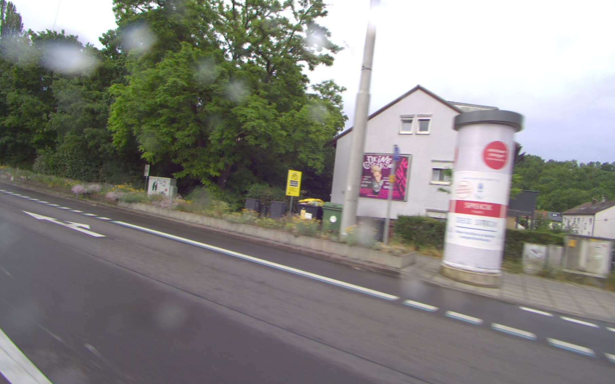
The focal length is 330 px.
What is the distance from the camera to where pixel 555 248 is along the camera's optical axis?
10.7 m

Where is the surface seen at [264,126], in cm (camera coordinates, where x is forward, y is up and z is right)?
(1581, 296, -203)

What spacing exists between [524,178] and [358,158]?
21.3 feet

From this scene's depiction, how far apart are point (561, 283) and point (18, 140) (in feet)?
127

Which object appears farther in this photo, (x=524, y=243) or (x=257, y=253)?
(x=524, y=243)

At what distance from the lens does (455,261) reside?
8.63 m

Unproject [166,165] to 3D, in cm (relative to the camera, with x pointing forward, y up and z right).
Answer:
(2218, 170, -934)

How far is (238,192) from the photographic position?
73.4ft

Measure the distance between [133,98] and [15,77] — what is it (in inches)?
803

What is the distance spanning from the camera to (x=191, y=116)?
1720 cm

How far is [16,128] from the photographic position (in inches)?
1169

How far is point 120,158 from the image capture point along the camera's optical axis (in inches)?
937

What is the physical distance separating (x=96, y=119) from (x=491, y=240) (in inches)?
905

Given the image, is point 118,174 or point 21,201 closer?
point 21,201

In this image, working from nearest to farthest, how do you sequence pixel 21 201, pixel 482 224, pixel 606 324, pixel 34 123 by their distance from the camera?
pixel 606 324 → pixel 482 224 → pixel 21 201 → pixel 34 123

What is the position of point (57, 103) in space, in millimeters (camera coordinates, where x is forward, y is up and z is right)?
(26839, 6754, -19911)

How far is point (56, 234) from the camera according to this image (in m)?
7.74

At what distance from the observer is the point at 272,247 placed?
409 inches

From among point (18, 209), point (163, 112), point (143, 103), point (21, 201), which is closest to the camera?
point (18, 209)

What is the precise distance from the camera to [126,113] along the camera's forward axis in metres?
19.5

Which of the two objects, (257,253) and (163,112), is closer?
(257,253)

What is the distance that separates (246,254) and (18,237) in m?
4.80

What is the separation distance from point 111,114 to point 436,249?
19.6m
